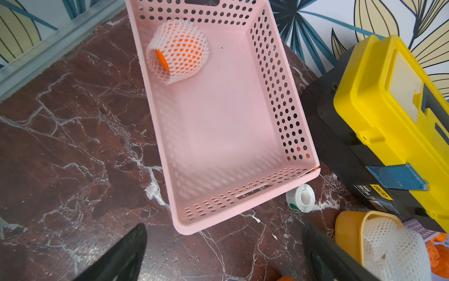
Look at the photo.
Input: The pink perforated plastic basket at (242, 206) — left of the gripper or not? (Y/N)
Output: N
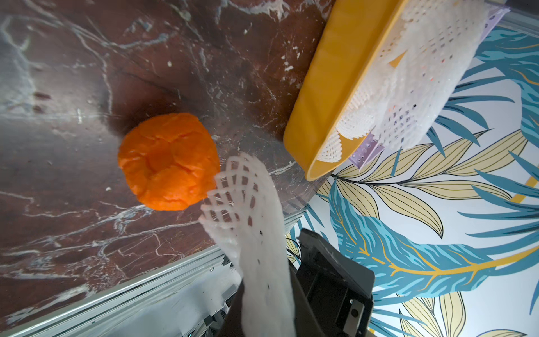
Input: The bare orange at (168, 161) — left of the gripper or not? (Y/N)
Output: Y
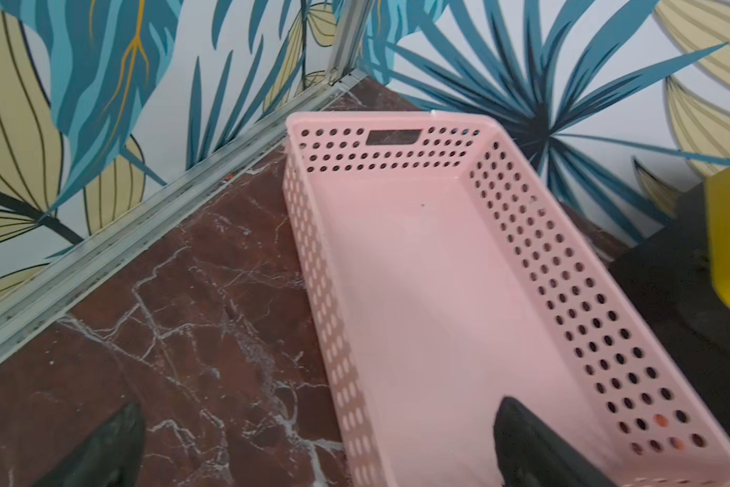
Input: The pink basket at (520, 205) — left of the gripper or not? (Y/N)
Output: N
